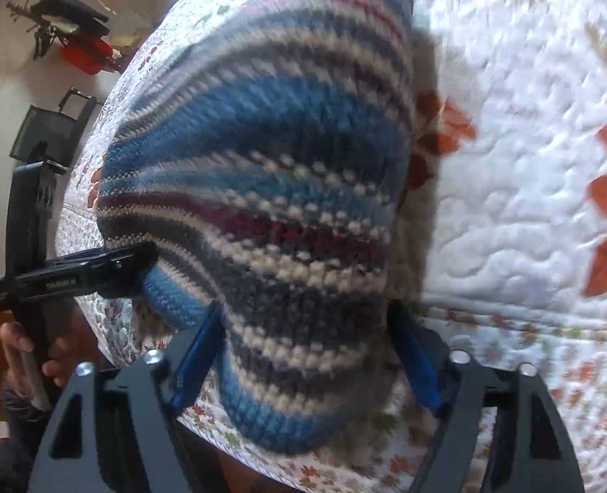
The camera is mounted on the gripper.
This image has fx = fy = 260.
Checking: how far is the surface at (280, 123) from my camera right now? 6.4 centimetres.
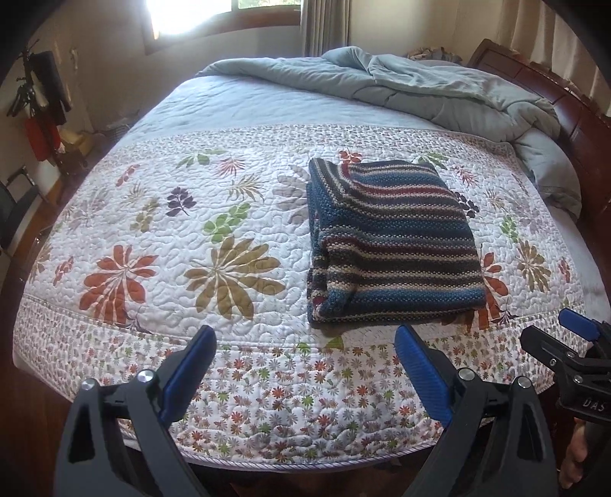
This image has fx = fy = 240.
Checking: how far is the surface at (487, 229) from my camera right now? 38.0 centimetres.
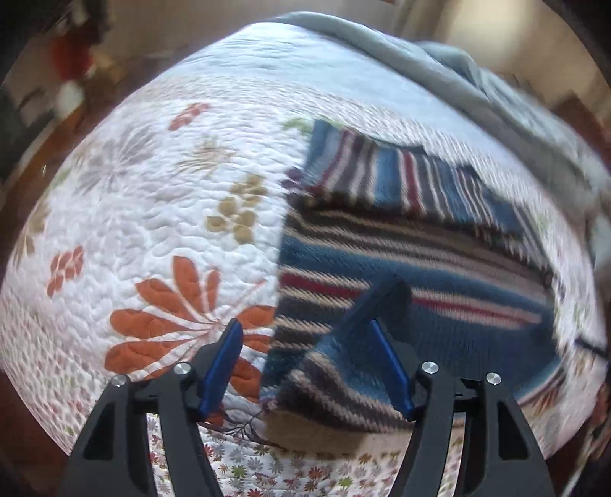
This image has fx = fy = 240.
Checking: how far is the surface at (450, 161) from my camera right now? 38.9 centimetres.
